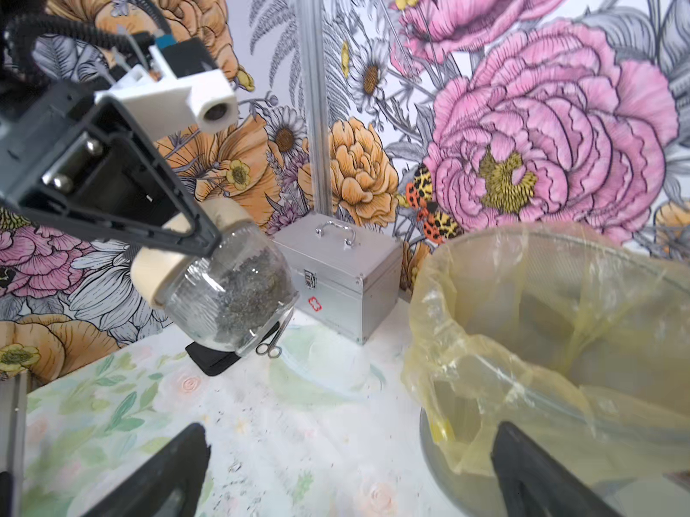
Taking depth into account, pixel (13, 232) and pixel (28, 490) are 35.9 cm apart.
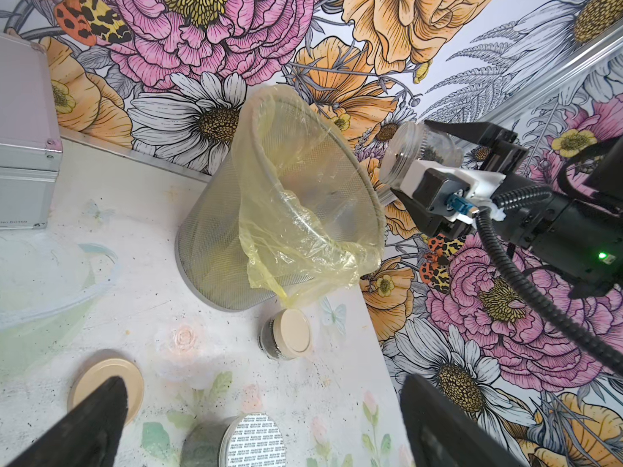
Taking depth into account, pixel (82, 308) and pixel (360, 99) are 60.8 cm apart.
